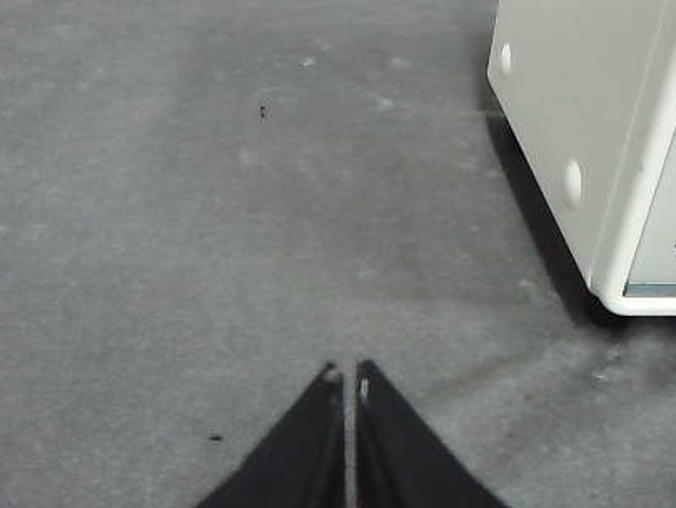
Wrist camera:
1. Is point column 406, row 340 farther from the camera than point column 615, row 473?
Yep.
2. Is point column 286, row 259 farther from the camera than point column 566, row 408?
Yep.
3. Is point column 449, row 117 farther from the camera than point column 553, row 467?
Yep.
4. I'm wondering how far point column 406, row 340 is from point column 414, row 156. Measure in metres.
0.149 meters.
